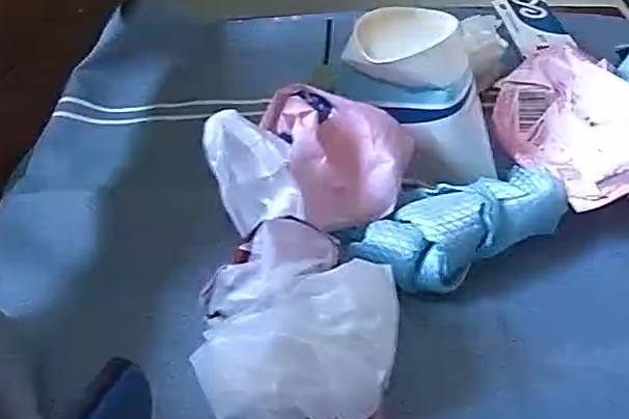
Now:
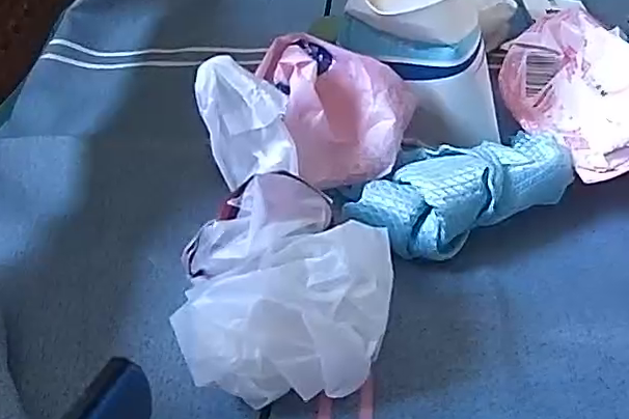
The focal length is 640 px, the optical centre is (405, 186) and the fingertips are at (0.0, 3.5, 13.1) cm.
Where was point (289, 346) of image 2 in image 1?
[303, 378]
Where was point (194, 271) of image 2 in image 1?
[211, 312]
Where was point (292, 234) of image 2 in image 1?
[301, 274]
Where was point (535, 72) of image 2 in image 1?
[527, 107]
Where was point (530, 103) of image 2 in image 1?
[524, 137]
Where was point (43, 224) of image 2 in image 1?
[65, 274]
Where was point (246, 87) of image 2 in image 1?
[252, 138]
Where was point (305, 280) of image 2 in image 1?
[315, 316]
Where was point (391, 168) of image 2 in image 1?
[393, 208]
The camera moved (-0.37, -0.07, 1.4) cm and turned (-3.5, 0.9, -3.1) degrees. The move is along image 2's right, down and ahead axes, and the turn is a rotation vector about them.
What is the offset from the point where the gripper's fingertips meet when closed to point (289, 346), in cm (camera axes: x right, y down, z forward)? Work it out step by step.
In image 1: (303, 378)
Lens distortion: too large to triangulate
Depth by eye ≈ 18.4 cm
Right of the camera ≈ -3.5 cm
Down from the camera ≈ 4.8 cm
Offset = (right, down, depth) − fingertips = (-3.5, 4.8, 18.4) − (0.0, 3.5, 13.1) = (-3.5, 1.3, 5.3) cm
Between the fingers? no
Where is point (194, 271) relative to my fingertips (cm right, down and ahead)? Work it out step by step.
In image 1: (211, 312)
Lens distortion: small
Corrected for the turn = (211, 312) rotated by (3.5, -0.9, 3.1) degrees = (196, 262)
Shift in y = 262 − 271 = -9 px, too small to triangulate
Depth by eye ≈ 19.9 cm
Right of the camera ≈ -6.9 cm
Down from the camera ≈ 2.7 cm
Offset = (right, down, depth) − fingertips = (-6.9, 2.7, 19.9) − (0.0, 3.5, 13.1) = (-6.9, -0.8, 6.8) cm
Between the fingers? no
